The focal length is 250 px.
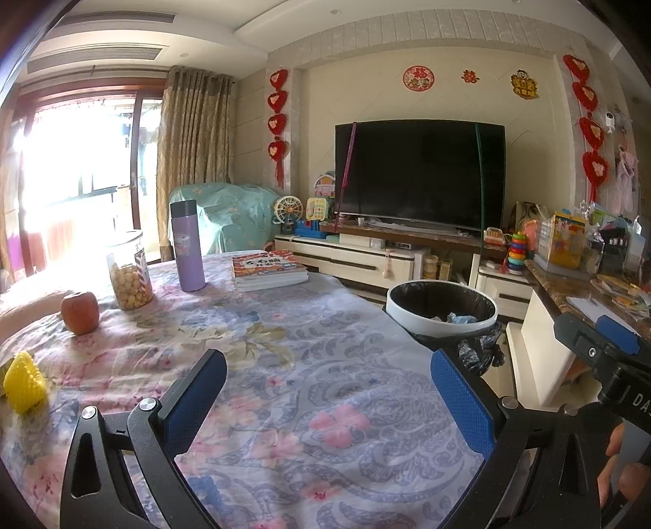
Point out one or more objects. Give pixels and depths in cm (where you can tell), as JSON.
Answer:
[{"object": "purple thermos", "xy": [186, 246], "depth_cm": 49.1}, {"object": "trash bin", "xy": [442, 309], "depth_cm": 49.3}, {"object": "floral tablecloth", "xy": [326, 346], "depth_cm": 34.7}, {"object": "snack jar", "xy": [129, 277]}, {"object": "yellow foam fruit net", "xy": [25, 383]}, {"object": "red apple", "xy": [80, 311]}]

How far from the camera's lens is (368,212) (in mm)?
1733

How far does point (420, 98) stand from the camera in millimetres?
1348

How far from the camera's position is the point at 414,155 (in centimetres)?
143.7

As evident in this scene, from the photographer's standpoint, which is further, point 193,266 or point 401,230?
point 401,230

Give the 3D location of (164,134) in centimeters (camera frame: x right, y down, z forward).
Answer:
(-141.2, -120.7, 165.5)

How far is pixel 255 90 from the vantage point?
6.470 ft

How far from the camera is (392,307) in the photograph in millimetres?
409

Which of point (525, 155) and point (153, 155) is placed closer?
point (525, 155)

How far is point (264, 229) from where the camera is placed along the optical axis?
6.276 ft

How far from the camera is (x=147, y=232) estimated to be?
6.378 ft

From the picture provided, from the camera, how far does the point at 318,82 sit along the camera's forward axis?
5.498 feet

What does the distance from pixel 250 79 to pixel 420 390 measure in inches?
111.24

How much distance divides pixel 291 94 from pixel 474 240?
5.857ft

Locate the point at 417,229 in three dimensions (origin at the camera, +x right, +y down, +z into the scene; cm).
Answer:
(58.4, -28.1, 156.6)

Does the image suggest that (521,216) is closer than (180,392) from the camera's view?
No

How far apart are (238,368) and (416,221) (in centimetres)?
153.2

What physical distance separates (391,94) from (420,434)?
6.259ft
